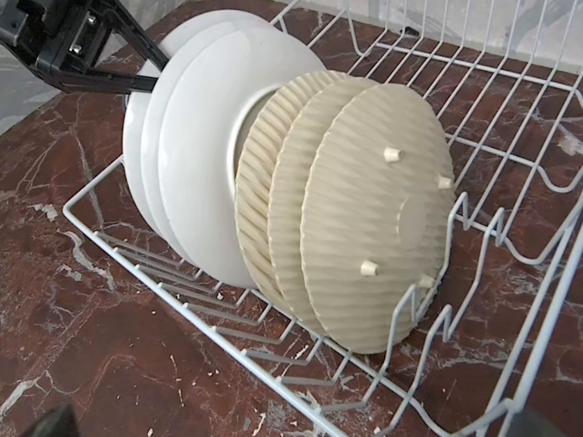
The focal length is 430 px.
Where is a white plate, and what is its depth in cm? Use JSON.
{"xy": [252, 61], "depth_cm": 33.7}
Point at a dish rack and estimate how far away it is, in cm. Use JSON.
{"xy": [526, 42], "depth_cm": 53.8}
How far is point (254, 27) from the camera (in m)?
0.355
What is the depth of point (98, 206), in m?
0.514
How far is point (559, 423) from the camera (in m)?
0.289
